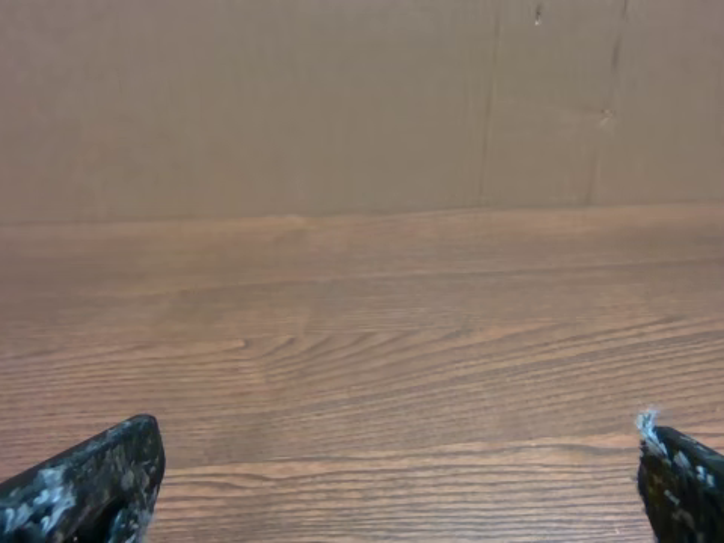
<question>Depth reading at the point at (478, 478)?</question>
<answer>Estimated at 27.7 cm.</answer>
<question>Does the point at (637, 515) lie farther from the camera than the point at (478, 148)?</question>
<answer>Nope.</answer>
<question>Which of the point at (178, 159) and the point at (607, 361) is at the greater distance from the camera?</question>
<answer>The point at (178, 159) lies farther out.</answer>
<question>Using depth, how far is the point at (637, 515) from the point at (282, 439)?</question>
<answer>My estimate is 20.9 cm.</answer>
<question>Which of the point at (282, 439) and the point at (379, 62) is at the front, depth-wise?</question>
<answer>The point at (282, 439) is in front.</answer>
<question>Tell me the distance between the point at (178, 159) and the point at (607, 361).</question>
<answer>It's about 50.2 cm.</answer>
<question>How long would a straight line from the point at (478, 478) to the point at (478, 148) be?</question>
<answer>Approximately 41.7 cm.</answer>
